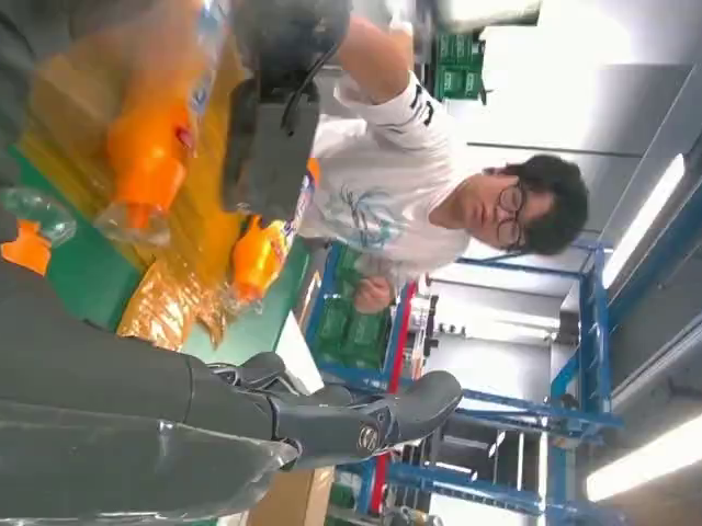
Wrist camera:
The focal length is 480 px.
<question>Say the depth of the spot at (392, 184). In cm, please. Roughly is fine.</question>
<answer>Approximately 100cm</answer>
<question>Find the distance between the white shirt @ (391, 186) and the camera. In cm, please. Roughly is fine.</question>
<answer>Approximately 101cm</answer>
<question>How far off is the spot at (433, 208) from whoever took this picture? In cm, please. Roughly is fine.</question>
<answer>Approximately 101cm</answer>
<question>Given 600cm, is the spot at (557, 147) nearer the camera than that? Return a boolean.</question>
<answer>True</answer>
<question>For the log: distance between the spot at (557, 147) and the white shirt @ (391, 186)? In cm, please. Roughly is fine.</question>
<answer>Approximately 345cm</answer>
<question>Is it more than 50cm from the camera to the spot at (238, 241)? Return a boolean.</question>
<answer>True</answer>
